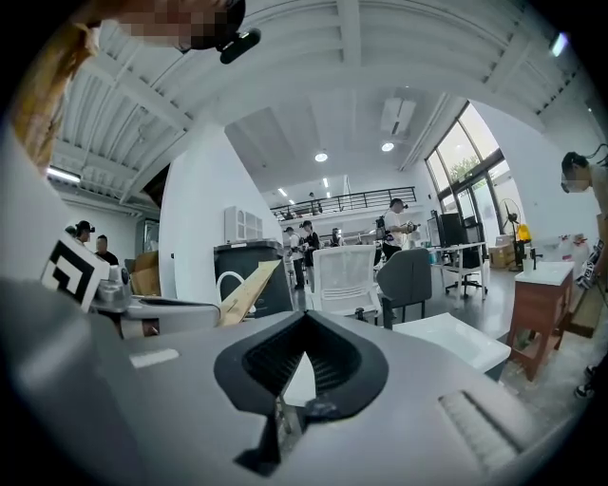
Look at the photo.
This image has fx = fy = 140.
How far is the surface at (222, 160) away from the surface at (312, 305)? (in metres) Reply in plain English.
Straight-line distance, the surface at (222, 160) to the surface at (312, 305): 3.03 metres.
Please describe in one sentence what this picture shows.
A fisheye view from a gripper shows a bright, white-walled workspace with office chairs, desks, a sink on a reddish-brown cabinet and several people, some of them wearing headgear.
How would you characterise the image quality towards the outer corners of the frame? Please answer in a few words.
Dark, with strong fisheye distortion.
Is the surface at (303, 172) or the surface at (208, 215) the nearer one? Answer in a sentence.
In the comparison between the surface at (303, 172) and the surface at (208, 215), the closer to the camera is the surface at (208, 215).
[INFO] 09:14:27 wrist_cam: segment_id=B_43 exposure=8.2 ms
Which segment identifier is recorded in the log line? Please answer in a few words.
B_43
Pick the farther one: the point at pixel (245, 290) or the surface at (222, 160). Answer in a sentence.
In this photo, of the point at pixel (245, 290) and the surface at (222, 160), the more distant one is the surface at (222, 160).
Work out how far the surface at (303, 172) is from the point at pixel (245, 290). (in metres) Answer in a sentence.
The estimated distance from the point at pixel (245, 290) to the surface at (303, 172) is 6.52 metres.
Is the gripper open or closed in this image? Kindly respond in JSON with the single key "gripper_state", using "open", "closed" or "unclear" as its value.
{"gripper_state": "unclear"}
